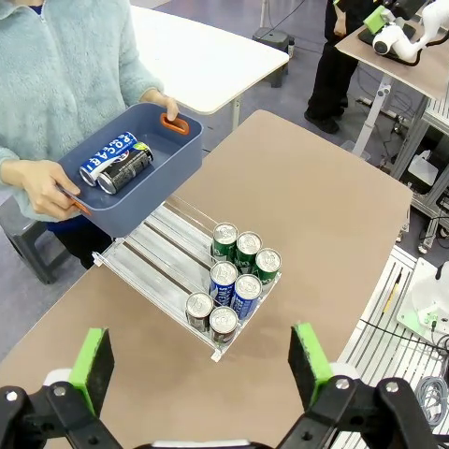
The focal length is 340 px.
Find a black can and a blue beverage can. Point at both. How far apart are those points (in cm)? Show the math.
Black can: pixel (130, 164), depth ≈ 65.2 cm
Blue beverage can: pixel (224, 273), depth ≈ 63.4 cm
Gap across the image ≈ 28.1 cm
Depth gap = 65.2 - 63.4 = 1.8 cm
Straight-line distance = √(gap across the image² + depth gap²) = √(28.1² + 1.8²) = 28.2 cm
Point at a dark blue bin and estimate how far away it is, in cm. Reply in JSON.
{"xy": [118, 214], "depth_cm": 56.5}
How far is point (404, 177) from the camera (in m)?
1.897
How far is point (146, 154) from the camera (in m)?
0.672
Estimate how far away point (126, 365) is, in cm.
67.3
